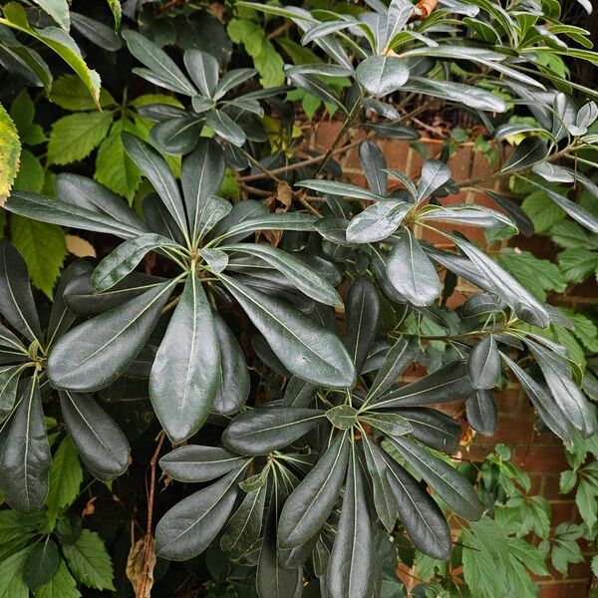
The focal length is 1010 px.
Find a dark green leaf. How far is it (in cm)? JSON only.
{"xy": [185, 366], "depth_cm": 93.6}
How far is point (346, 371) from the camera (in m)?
0.973
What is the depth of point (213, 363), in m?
0.945
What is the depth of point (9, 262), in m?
1.094
